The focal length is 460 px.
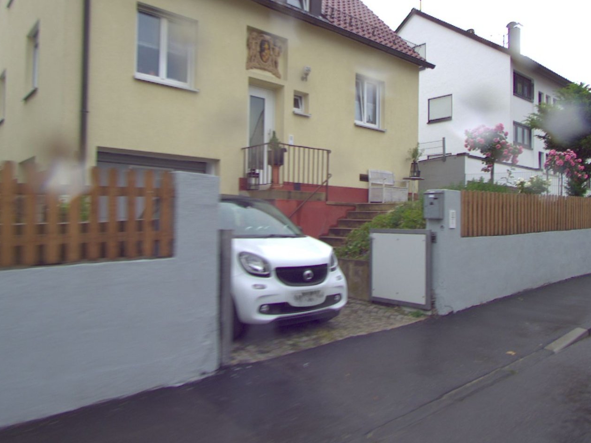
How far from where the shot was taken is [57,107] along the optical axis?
7.61m

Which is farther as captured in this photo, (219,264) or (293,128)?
(293,128)

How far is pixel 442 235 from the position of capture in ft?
20.7

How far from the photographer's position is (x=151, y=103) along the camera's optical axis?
8.44 m

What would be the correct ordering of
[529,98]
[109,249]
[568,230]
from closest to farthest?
[109,249] < [568,230] < [529,98]

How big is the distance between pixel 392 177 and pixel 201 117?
19.5 ft

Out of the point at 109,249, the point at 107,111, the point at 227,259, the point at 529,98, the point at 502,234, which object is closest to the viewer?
the point at 109,249

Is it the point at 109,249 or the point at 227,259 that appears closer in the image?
the point at 109,249

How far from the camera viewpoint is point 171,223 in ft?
12.0

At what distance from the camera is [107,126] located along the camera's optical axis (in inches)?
312

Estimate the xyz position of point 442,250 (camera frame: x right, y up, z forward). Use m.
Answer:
(1.98, -0.38, 6.31)

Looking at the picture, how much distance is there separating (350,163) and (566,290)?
5.52 meters

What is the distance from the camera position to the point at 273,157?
900cm

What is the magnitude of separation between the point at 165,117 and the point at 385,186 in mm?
5878

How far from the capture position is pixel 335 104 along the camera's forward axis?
37.7 ft

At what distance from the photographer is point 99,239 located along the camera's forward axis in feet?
10.9

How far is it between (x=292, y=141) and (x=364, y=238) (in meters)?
3.66

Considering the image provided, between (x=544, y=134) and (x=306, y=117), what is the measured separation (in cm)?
630

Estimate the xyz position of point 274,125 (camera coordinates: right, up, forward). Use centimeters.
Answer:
(-50, 213, 1068)

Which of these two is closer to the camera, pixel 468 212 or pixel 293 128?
pixel 468 212

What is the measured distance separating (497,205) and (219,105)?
5524mm

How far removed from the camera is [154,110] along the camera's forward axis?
8.45m

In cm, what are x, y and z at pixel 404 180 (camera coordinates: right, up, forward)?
(313, 113, 1331)
